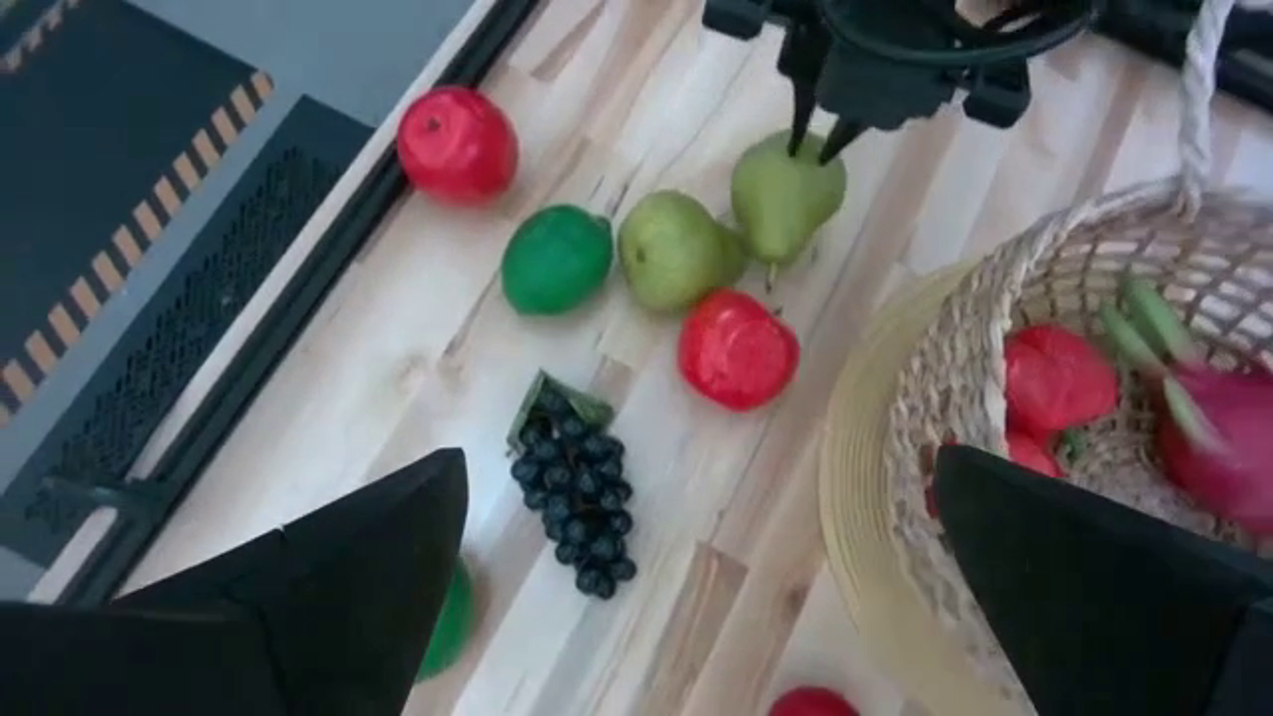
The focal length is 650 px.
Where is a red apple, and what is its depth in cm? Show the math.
Position in the image: (736, 349)
Edges: (689, 310), (778, 393)
Size in the image = √((778 - 689)² + (393 - 310)²) = 122 px
Actual size ≈ 7.9 cm
Depth = focal length × actual size / size in the image = 650 × 7.9 / 122 = 42.1 cm
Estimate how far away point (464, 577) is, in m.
0.40
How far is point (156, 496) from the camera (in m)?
0.41
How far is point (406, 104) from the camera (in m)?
0.50
